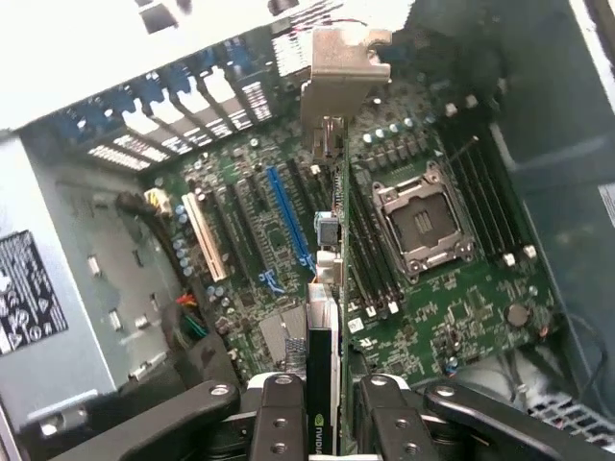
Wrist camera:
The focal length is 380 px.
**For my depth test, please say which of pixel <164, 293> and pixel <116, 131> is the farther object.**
pixel <164, 293>

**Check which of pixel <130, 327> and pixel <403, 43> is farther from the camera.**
pixel <403, 43>

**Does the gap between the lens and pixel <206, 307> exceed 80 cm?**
no

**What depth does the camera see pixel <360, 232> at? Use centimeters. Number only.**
35.7

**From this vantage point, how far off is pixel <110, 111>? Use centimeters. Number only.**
25.4

